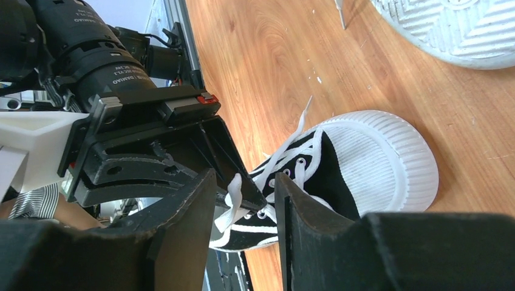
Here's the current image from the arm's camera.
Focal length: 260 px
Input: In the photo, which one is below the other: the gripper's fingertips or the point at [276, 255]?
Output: The point at [276, 255].
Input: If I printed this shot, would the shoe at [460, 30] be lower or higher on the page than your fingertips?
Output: Higher.
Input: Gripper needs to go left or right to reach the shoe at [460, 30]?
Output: Right.
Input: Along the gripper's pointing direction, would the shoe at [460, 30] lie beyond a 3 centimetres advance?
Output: Yes.
